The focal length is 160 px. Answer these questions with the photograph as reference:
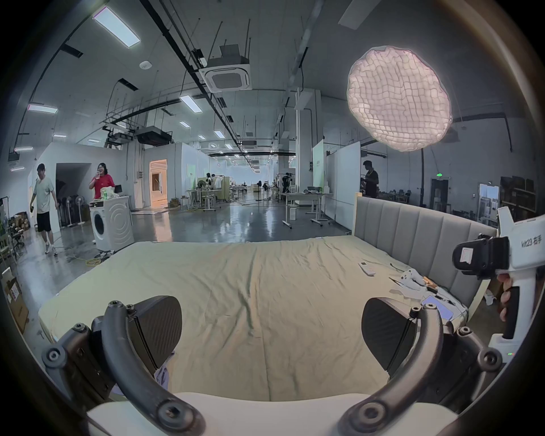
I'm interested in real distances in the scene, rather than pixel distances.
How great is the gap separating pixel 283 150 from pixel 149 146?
6527 millimetres

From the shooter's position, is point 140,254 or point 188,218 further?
point 188,218

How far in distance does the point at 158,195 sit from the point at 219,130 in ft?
13.633

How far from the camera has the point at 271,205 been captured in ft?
21.098

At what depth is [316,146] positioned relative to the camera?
14.365ft

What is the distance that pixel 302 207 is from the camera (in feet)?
20.493

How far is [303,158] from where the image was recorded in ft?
19.412

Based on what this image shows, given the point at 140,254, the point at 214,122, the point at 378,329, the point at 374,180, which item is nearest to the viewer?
the point at 378,329

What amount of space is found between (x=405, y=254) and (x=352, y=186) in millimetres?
2497

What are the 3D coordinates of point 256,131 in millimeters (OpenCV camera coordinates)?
(-829, -4396, 7386)

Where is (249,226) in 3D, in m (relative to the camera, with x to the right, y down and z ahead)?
(-0.525, 0.181, 3.666)

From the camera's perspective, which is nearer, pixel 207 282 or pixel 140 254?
pixel 207 282

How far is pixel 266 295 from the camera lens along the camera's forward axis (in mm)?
612

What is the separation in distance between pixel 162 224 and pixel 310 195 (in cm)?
387.9

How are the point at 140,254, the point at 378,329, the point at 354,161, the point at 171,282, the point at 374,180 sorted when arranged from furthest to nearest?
the point at 374,180
the point at 354,161
the point at 140,254
the point at 171,282
the point at 378,329

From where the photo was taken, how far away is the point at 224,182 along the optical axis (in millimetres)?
6758

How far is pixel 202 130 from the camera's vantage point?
6469mm

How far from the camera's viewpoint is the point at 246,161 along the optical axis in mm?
7016

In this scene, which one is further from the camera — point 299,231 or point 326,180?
point 326,180

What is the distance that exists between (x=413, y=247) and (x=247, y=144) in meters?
7.864

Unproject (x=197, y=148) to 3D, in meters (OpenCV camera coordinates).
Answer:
(-3.626, -3.359, 6.784)

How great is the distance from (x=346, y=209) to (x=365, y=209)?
226.0cm

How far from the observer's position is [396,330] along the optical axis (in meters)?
0.053
